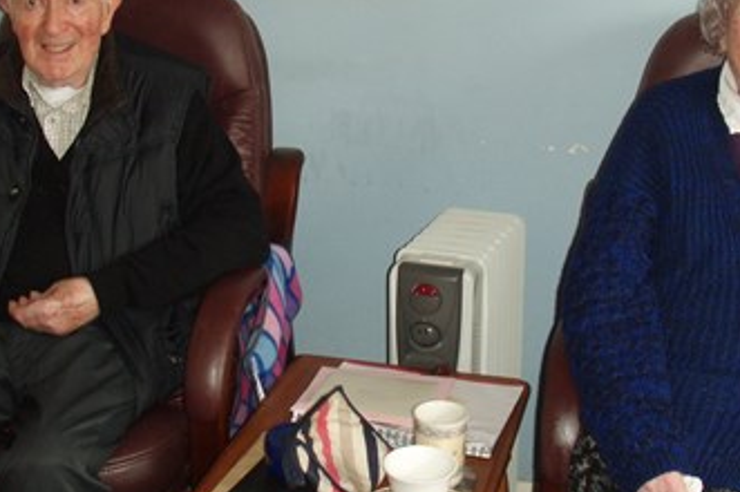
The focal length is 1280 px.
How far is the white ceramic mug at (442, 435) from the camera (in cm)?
181.7
